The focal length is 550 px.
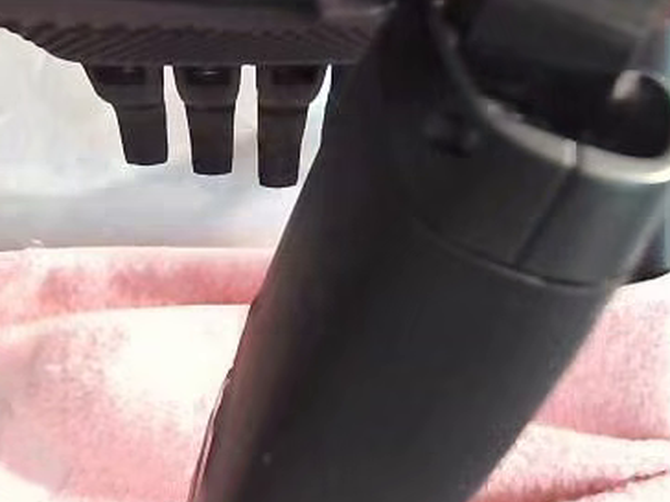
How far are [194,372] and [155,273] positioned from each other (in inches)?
1.49

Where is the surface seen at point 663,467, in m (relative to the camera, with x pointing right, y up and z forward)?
(0.103, -0.068, 0.201)

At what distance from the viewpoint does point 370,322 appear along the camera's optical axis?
0.202 ft

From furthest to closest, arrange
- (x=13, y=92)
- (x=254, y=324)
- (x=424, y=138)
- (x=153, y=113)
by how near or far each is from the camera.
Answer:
(x=13, y=92) > (x=153, y=113) > (x=254, y=324) > (x=424, y=138)

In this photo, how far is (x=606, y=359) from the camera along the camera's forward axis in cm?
19.8

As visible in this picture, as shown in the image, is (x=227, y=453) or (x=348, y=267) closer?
(x=348, y=267)

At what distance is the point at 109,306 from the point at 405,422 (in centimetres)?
15.5

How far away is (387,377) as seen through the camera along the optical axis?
0.209ft

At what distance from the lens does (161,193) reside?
209 mm

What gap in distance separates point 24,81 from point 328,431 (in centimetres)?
18.2

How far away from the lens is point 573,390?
0.659ft

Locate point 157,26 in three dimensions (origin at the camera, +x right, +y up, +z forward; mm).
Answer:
(-23, 30, 69)

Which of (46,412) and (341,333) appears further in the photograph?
(46,412)

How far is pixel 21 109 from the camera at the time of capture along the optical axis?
18.9 centimetres

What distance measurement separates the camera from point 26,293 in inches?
7.37

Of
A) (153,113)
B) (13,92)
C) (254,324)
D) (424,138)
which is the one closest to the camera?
(424,138)

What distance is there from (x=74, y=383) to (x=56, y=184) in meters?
0.076

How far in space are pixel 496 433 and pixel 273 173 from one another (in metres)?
0.128

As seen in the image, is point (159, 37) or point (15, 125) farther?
point (15, 125)

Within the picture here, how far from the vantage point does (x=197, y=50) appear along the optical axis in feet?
0.247

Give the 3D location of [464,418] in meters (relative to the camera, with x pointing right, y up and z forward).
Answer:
(0.014, -0.018, 0.066)

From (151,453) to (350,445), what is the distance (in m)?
0.136

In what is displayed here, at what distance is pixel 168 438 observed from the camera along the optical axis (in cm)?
18.3
